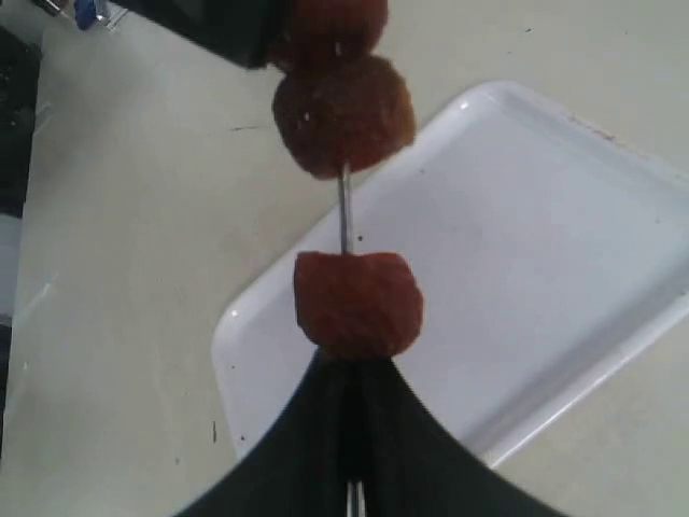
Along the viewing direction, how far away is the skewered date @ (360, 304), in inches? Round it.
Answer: 4
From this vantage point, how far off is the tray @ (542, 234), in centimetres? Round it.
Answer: 27
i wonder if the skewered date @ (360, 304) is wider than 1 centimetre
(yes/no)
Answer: yes
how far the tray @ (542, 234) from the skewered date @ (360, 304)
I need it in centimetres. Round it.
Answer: 20
